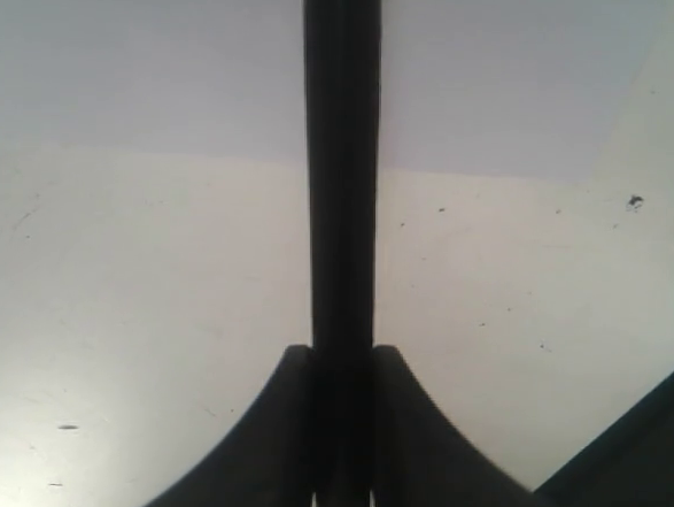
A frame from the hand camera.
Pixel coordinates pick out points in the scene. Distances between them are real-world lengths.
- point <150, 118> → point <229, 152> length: 0.8 in.
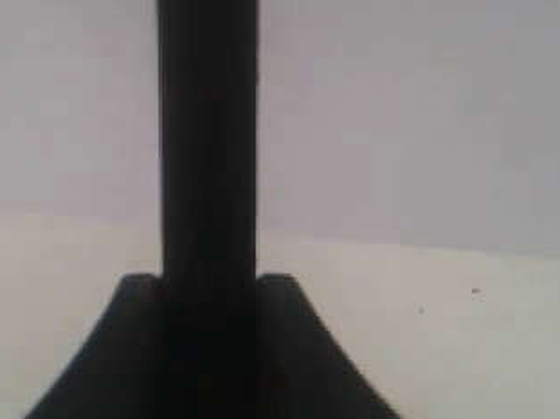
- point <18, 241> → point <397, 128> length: 3.0 in.
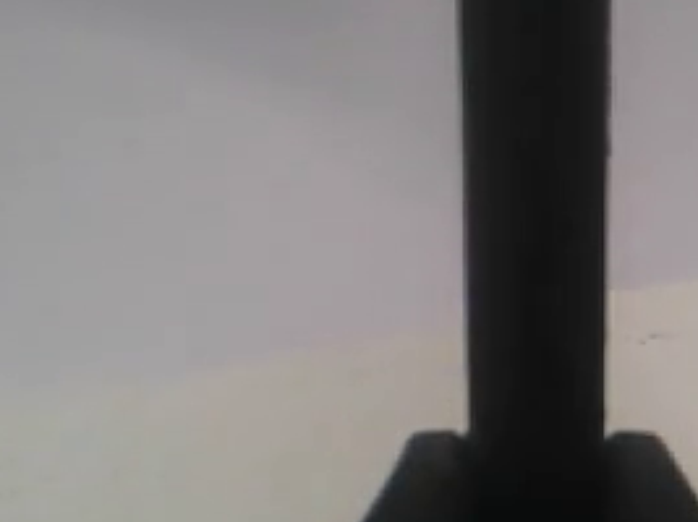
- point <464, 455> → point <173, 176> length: 2.3 in.
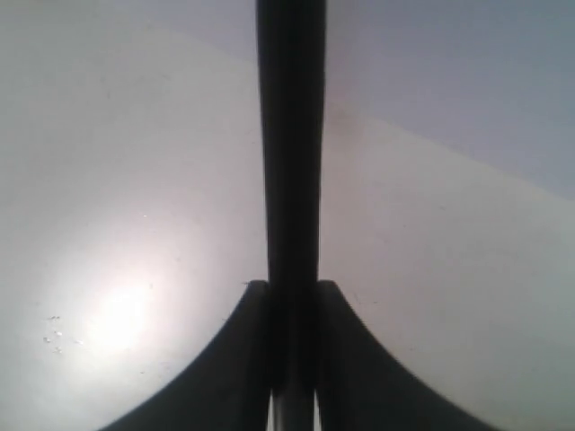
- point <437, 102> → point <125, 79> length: 3.8 in.
